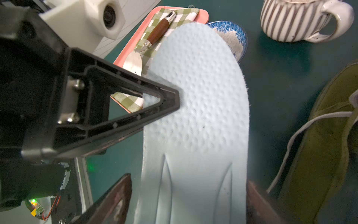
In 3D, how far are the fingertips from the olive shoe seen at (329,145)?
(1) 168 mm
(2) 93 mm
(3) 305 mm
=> 1
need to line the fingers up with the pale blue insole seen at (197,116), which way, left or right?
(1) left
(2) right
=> 2
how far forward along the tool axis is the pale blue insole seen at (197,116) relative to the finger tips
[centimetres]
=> 1.9 cm
